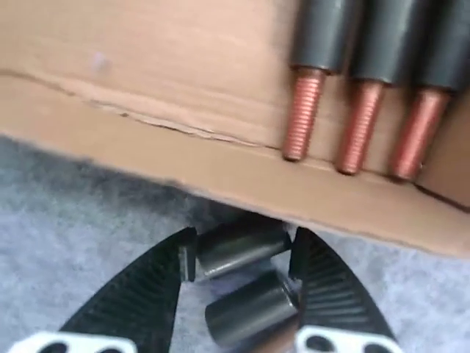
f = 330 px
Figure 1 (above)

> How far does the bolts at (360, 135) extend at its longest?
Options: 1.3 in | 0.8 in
1.3 in
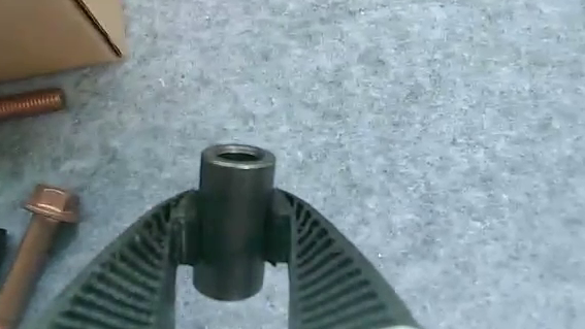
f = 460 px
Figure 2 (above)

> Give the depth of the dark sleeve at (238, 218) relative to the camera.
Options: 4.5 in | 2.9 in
4.5 in
